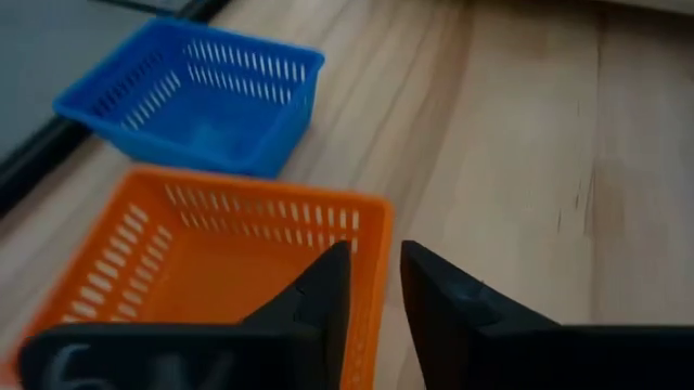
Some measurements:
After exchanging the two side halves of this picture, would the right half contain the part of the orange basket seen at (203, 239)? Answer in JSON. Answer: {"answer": "yes"}
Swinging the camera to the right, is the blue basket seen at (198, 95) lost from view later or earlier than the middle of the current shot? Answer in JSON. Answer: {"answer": "earlier"}
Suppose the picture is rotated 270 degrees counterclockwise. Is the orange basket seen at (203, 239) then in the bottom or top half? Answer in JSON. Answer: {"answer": "top"}
